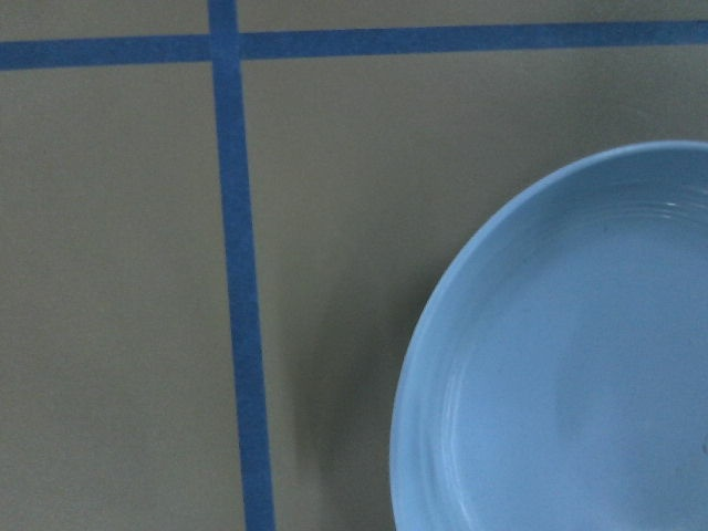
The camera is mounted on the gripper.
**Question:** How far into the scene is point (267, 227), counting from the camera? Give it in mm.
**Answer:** 182 mm

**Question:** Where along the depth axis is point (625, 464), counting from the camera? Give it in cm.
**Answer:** 18.4 cm

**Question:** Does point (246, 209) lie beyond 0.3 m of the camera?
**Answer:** no

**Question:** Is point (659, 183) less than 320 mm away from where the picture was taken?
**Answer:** yes

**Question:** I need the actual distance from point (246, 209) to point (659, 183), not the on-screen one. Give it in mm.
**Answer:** 144 mm

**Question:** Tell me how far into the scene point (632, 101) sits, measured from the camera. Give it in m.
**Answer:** 0.200 m

